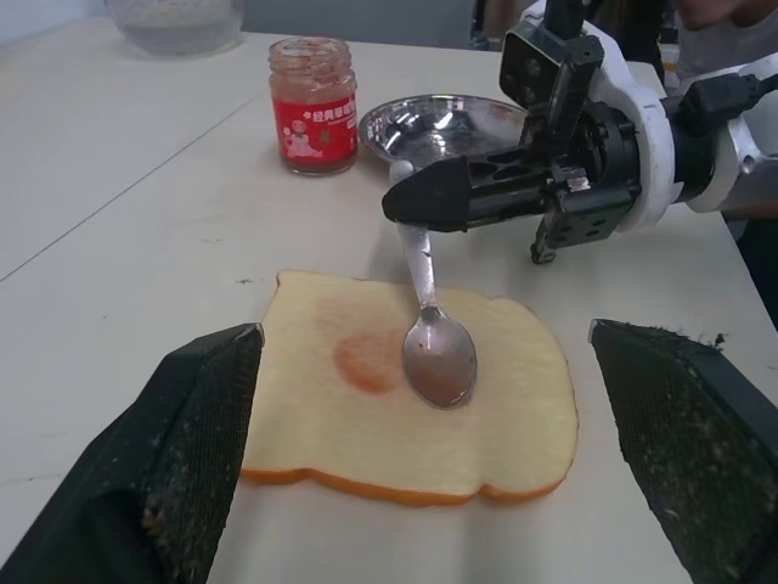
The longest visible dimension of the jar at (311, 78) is 89 mm.
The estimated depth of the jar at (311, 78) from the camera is 304 mm.
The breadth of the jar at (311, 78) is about 53 mm.
